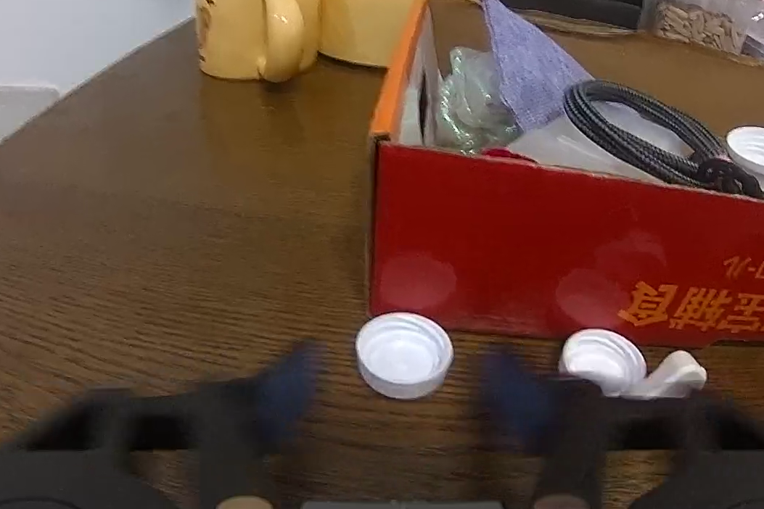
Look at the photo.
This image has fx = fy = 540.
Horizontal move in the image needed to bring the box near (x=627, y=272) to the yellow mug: left.
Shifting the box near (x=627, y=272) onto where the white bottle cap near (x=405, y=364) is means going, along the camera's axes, 7 cm left, 3 cm down and 0 cm forward.
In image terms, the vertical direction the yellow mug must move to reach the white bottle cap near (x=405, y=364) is down.
